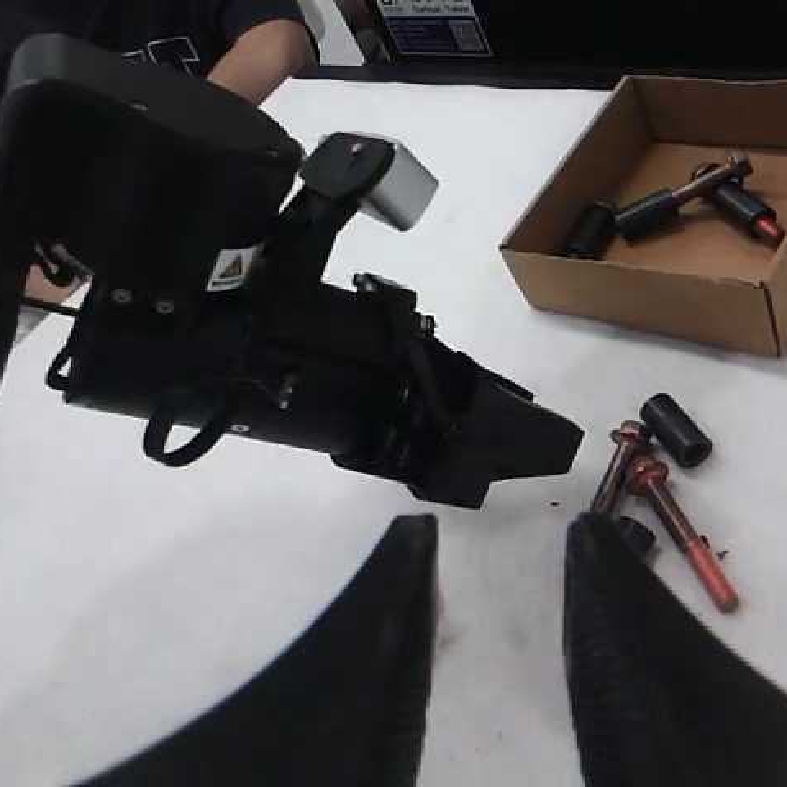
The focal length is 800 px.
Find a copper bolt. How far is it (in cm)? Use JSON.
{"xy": [646, 474], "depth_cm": 35.8}
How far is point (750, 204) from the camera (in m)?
0.434
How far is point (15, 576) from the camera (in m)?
0.498
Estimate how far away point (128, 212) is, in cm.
21.0
